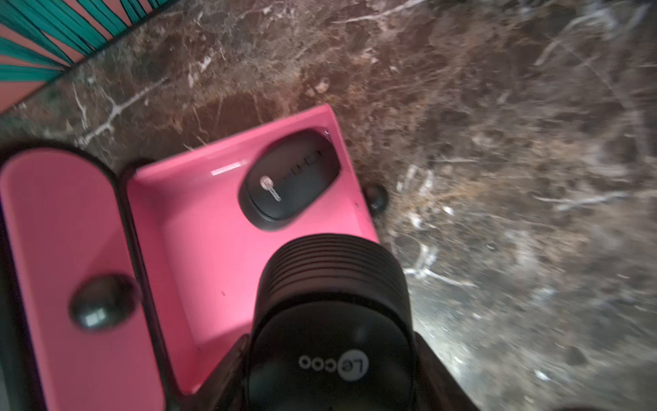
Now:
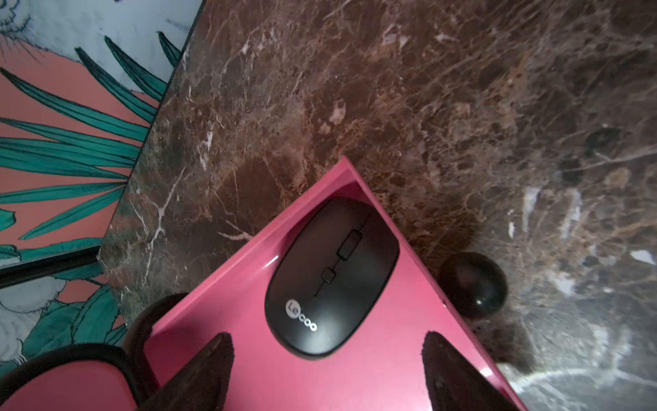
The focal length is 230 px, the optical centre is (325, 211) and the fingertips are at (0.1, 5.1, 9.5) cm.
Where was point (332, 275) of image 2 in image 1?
[299, 171]
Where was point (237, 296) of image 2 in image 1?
[204, 182]
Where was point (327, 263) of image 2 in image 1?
[297, 162]
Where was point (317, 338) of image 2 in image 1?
[278, 205]
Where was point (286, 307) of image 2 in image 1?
[261, 181]
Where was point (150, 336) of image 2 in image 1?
[133, 178]
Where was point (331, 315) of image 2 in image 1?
[291, 193]
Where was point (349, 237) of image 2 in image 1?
[314, 154]
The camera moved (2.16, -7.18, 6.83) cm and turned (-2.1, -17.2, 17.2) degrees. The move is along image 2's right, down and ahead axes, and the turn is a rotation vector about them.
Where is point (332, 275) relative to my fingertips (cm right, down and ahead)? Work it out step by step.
In image 1: (299, 171)
Lens distortion: small
With the camera's turn undone = (299, 171) rotated by (2.1, 17.2, -17.2) degrees = (355, 161)
Shift in y = 161 - 275 = -114 px
Pixels from centre = 161 - 211 = -50 px
Depth = (focal length * move down - pixels from centre * move ahead) / shift = (230 * (-7.18) - (-50) * 6.83) / (-114) = (-1651.4 - (-341.5)) / (-114) = -1309.9 / (-114) = 11.5 cm
Right of the camera: about 0.4 cm
Down from the camera: about 3.0 cm
From the fingertips = (right, down, depth) - fingertips = (0.4, 3.0, 11.5) - (0.1, 5.1, 9.5) = (0.3, -2.1, 2.0) cm
Between the fingers? no
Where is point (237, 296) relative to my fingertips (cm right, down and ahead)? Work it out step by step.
In image 1: (204, 182)
Lens distortion: small, but non-square pixels can throw off triangulation
Estimated depth: about 16.9 cm
Right of the camera: about -6.5 cm
Down from the camera: about 5.8 cm
From the fingertips = (right, down, depth) - fingertips = (-6.5, 5.8, 16.9) - (0.1, 5.1, 9.5) = (-6.6, 0.7, 7.4) cm
Between the fingers? no
